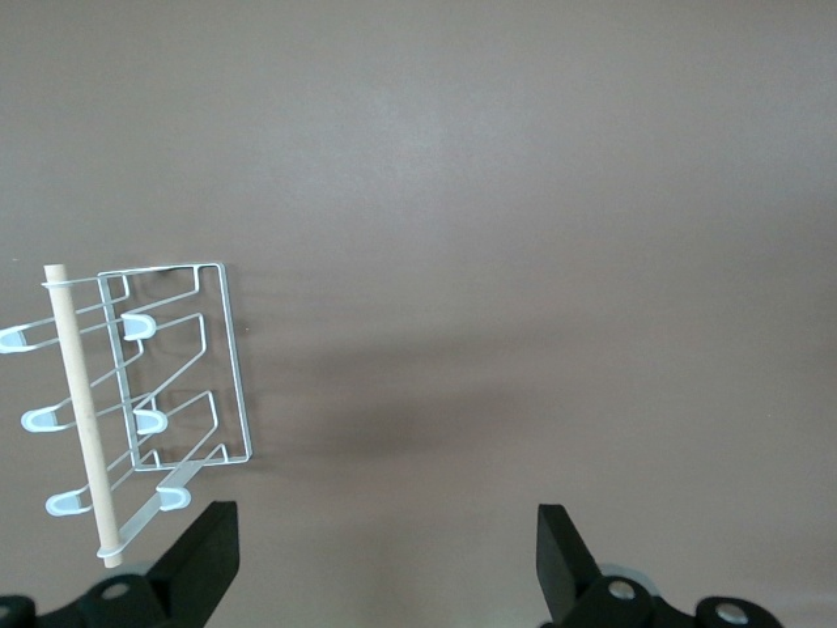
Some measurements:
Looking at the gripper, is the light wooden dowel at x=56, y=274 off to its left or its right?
left
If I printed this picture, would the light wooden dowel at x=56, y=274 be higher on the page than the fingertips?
yes
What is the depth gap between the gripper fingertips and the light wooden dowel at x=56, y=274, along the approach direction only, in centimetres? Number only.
21.6
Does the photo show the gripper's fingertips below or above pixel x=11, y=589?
above
